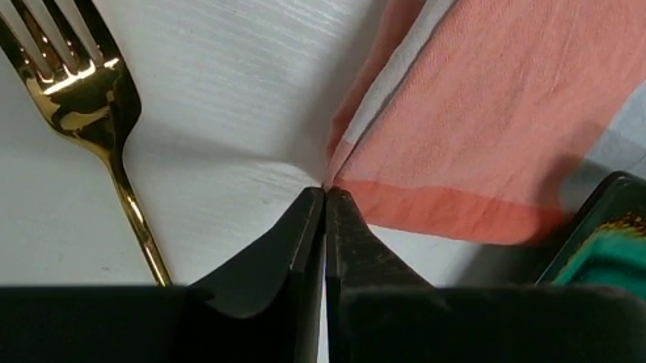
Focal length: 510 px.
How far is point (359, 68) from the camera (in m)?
0.15
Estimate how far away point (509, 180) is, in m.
0.18
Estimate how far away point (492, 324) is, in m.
0.03
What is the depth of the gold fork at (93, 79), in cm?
12.5
